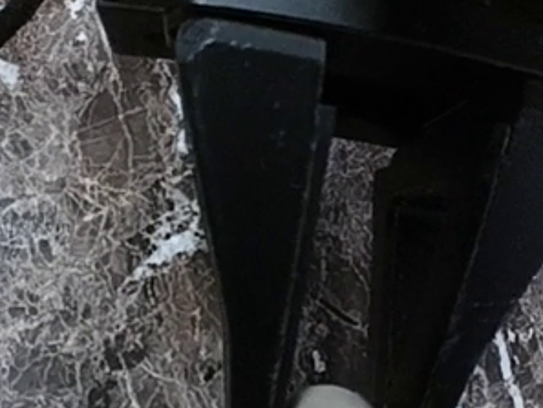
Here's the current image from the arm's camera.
Find the real distance, not the image one, between the spot at pixel column 117, row 216 and the spot at pixel column 21, row 275. (Unit: cm) Just the number.
3.9
The spot at pixel column 147, row 388 and the spot at pixel column 202, row 94: distance? (Unit: cm) Just the number.
13.8
Depth estimate for the spot at pixel column 147, row 388, please. (Unit: cm) Just the number.
19.5
Quick one: depth of the spot at pixel column 202, row 94? (Unit: cm) Just the number.
8.3
Is the spot at pixel column 485, row 361 more in the foreground than the spot at pixel column 13, row 218?
No
depth of the spot at pixel column 117, row 216
(Unit: cm) Just the number.
21.3
